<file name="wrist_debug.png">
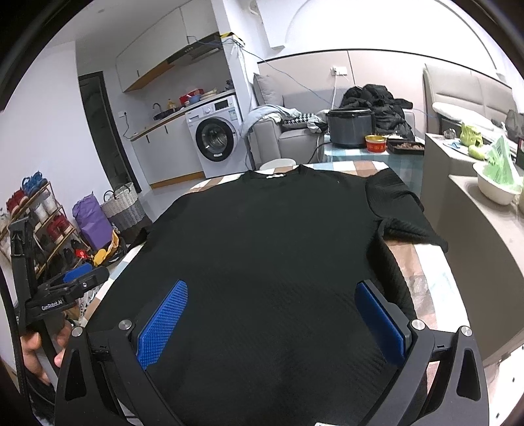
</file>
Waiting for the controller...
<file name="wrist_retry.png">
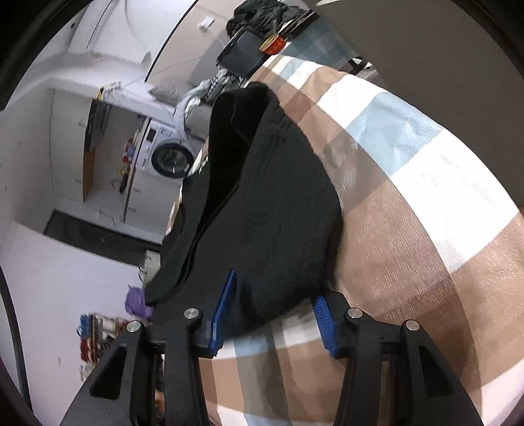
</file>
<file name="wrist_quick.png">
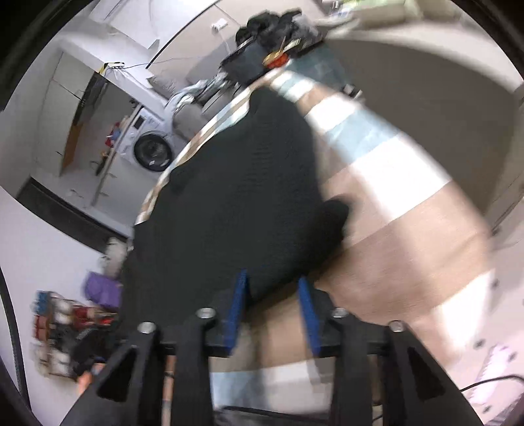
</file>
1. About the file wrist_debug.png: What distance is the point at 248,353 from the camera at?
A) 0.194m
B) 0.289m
A) 0.194m
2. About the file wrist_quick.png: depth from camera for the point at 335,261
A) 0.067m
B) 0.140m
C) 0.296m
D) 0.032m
B) 0.140m
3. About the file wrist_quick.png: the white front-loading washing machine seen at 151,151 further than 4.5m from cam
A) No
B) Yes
A) No
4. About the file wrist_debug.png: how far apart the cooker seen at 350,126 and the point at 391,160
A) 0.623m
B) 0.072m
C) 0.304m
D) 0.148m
C) 0.304m
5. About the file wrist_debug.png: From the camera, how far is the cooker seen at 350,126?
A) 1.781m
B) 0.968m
B) 0.968m
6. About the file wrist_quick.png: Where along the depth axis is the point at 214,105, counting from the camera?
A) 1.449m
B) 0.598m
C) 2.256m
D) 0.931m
A) 1.449m
